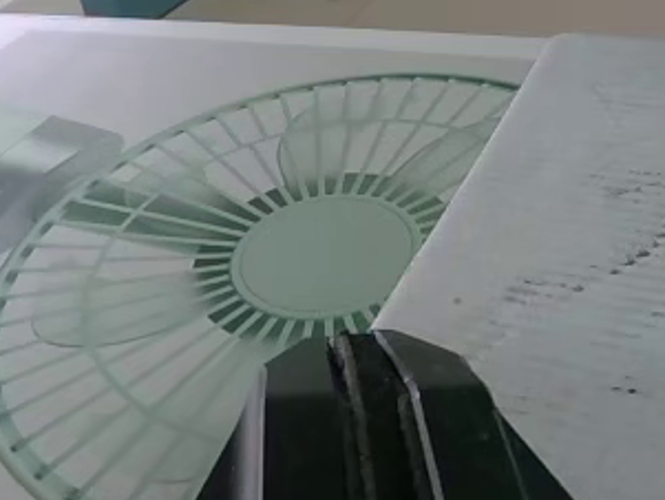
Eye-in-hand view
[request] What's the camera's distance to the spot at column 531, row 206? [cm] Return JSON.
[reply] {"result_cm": 13.4}
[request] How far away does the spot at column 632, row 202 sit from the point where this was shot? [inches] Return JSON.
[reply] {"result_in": 5.2}
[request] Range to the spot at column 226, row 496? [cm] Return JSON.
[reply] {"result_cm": 7.7}
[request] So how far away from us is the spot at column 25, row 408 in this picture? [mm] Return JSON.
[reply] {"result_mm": 115}
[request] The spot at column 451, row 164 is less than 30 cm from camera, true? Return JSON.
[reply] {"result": true}
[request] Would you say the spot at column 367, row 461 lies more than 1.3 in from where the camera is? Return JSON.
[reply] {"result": true}
